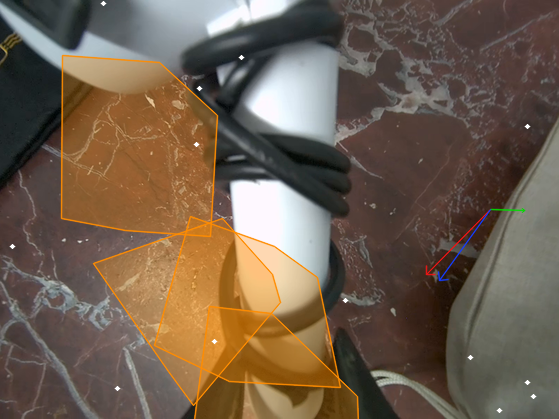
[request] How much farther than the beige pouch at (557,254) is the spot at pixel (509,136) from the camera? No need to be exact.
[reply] How much farther the spot at pixel (509,136) is than the beige pouch at (557,254) from the camera: 6 centimeters.
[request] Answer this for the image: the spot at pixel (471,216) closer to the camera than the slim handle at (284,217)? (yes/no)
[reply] no
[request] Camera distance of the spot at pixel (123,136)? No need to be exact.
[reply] The spot at pixel (123,136) has a depth from the camera of 22 centimeters.
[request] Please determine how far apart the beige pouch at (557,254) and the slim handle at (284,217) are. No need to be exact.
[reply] Taking depth into account, the beige pouch at (557,254) and the slim handle at (284,217) are 16 centimeters apart.
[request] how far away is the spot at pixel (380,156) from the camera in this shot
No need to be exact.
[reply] The spot at pixel (380,156) has a depth from the camera of 19 centimeters.
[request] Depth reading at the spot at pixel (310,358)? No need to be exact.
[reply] The camera depth at the spot at pixel (310,358) is 7 centimeters.
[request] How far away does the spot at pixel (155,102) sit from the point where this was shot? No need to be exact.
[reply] The spot at pixel (155,102) lies at roughly 22 centimeters from the camera.
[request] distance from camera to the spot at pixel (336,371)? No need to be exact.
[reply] Along the camera's viewing axis, the spot at pixel (336,371) is 7 centimeters out.
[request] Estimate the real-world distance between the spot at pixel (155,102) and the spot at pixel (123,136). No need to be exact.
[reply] The direct distance between the spot at pixel (155,102) and the spot at pixel (123,136) works out to 4 centimeters.
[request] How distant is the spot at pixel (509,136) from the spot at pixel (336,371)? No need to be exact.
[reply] As the crow flies, the spot at pixel (336,371) to the spot at pixel (509,136) is 22 centimeters.
